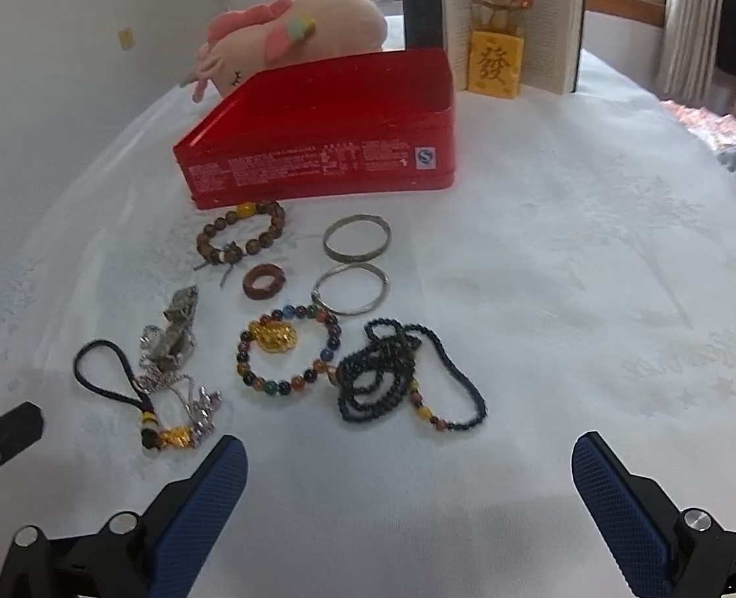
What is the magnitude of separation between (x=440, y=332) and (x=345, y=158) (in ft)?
0.55

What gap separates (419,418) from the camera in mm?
189

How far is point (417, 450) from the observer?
17.8cm

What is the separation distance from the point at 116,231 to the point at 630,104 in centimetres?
67.3

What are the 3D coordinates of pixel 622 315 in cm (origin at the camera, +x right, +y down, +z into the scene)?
(15.2, 0.8, 20.8)

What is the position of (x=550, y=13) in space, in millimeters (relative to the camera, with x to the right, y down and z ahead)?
(223, -378, 387)

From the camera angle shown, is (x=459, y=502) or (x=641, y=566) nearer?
(x=641, y=566)

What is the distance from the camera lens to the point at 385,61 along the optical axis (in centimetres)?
44.0

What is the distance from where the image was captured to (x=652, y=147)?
344 mm

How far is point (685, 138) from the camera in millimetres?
361

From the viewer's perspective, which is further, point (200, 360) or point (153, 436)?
point (200, 360)

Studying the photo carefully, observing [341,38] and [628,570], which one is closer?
[628,570]

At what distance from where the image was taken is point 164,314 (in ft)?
0.89

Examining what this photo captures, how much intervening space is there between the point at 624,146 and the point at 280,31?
0.46 m

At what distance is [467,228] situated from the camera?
280 mm

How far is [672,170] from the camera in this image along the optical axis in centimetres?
31.1

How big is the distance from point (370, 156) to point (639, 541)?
300 millimetres

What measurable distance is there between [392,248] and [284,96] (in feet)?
1.14

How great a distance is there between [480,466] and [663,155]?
1.283 ft

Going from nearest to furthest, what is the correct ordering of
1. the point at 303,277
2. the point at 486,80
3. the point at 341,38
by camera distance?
the point at 303,277 → the point at 486,80 → the point at 341,38

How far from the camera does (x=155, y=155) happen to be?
1.669 ft

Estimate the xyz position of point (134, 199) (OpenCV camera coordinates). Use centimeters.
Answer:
(-28.8, -12.3, 42.3)

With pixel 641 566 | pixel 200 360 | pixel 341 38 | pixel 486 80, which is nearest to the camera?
pixel 641 566
